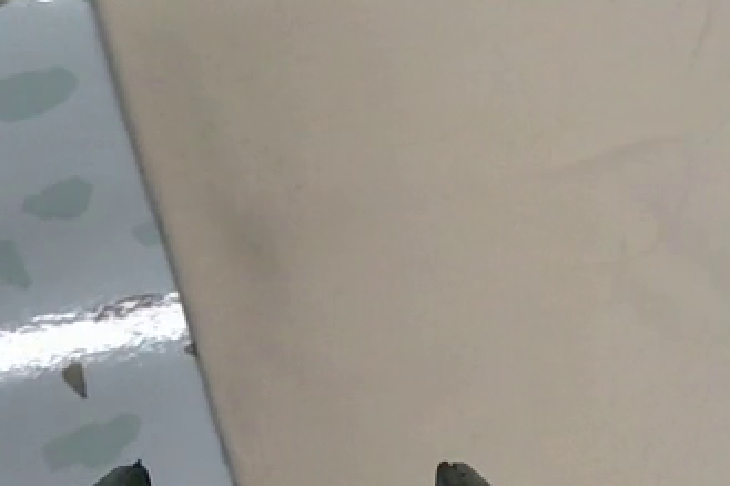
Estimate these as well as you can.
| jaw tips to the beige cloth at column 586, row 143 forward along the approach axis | 6in |
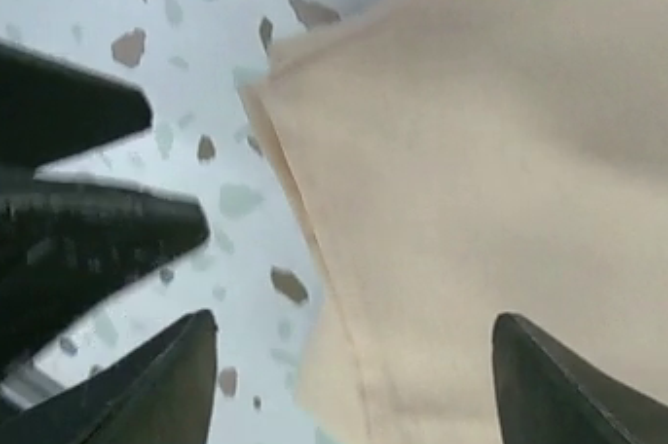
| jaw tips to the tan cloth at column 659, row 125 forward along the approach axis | 2in |
